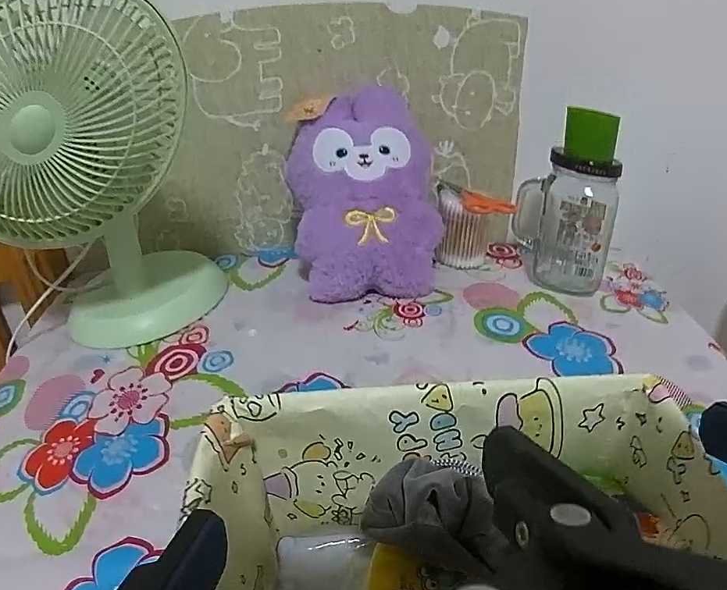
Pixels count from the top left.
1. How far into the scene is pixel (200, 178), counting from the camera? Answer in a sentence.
In camera coordinates, pixel (200, 178) has a depth of 0.518 meters.
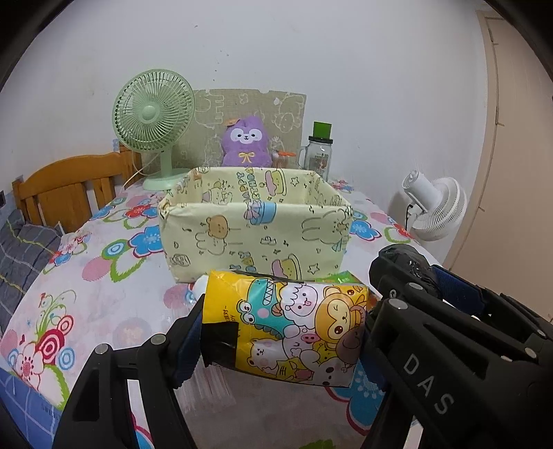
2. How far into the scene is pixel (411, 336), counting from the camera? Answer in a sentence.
In camera coordinates, pixel (411, 336) has a depth of 0.045 meters.
